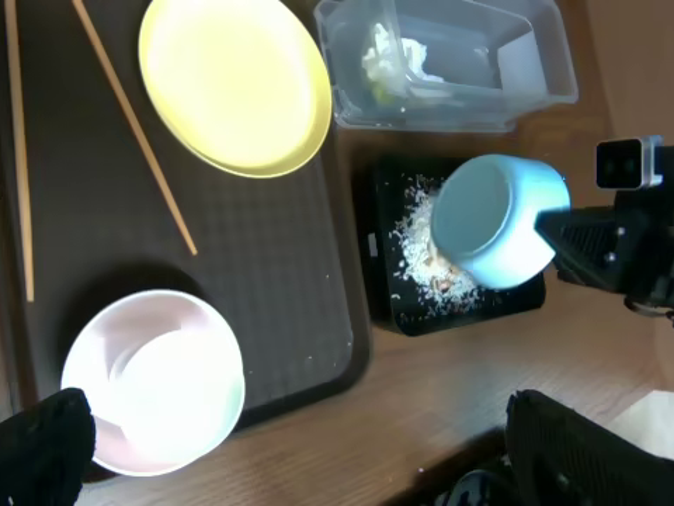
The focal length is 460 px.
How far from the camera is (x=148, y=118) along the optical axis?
35.5cm

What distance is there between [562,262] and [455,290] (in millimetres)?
180

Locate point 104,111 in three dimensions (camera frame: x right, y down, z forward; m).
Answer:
(-0.179, -0.108, 0.334)

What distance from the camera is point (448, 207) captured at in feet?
1.369

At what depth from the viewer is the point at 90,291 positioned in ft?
1.028

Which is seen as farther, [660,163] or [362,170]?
[362,170]

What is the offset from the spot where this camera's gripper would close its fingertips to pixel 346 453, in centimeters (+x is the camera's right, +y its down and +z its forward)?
(1.7, 15.6, 33.8)

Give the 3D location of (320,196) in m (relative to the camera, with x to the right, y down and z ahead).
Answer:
(-0.017, -0.056, 0.451)

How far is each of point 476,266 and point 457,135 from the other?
0.881 feet

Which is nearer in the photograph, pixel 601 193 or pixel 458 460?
pixel 458 460

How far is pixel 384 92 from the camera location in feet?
1.521

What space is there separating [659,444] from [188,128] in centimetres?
92.4

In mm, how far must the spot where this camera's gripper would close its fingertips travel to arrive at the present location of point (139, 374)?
268

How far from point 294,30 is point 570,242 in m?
0.312

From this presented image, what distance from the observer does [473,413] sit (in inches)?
21.69

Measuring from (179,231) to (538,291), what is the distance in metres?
0.467

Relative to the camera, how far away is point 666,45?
82.3 centimetres

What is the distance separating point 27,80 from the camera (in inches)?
11.99

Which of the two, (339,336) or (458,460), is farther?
(458,460)

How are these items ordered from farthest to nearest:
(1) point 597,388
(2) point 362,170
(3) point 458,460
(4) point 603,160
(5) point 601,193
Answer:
(5) point 601,193 > (1) point 597,388 > (3) point 458,460 > (2) point 362,170 > (4) point 603,160

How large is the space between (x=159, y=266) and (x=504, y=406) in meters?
0.462

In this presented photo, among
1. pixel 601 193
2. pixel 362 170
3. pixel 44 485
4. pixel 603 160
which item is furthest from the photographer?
pixel 601 193

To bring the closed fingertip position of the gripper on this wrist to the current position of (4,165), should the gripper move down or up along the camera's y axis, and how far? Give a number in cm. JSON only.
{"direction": "up", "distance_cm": 9.4}

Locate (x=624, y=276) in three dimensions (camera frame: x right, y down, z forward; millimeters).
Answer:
(221, 18, 371)

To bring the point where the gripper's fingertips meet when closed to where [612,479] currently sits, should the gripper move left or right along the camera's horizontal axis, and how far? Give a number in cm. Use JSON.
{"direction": "right", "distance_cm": 5.0}

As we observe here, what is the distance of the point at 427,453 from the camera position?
49.7 cm

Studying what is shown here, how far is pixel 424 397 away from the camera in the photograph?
1.655ft
